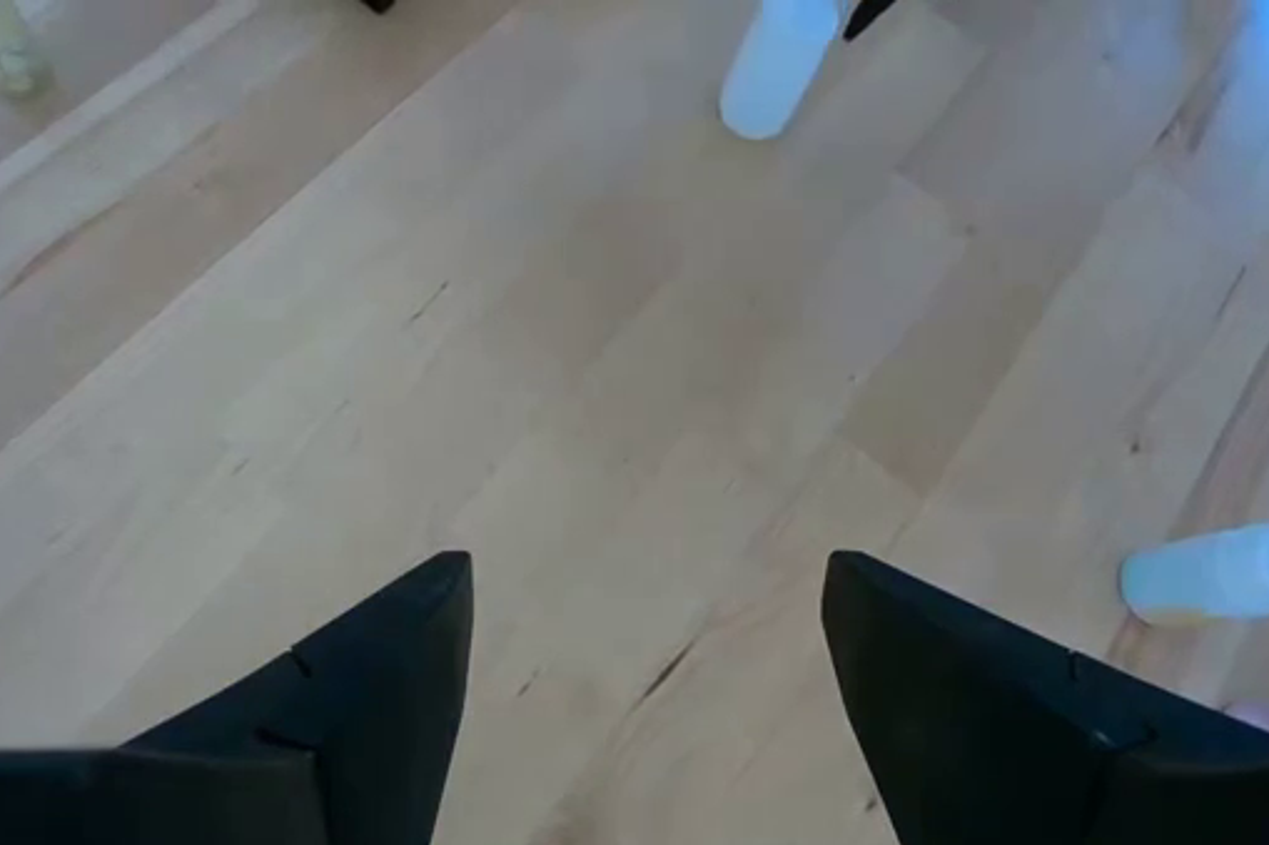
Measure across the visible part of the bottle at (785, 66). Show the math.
Real size ≈ 3.2 cm
Endpoints: (741, 48), (810, 77)
Size in the image = sqrt((810 - 741)^2 + (77 - 48)^2) = 75 px
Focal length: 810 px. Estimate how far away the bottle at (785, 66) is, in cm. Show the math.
Distance = focal length * real size / size in the image = 810 * 3.2 / 75 = 34.6 cm
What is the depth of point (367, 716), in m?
0.069
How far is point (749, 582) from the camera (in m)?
0.312
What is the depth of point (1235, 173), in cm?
40.6
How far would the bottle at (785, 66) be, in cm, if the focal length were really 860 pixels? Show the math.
Distance = focal length * real size / size in the image = 860 * 3.2 / 75 = 36.7 cm
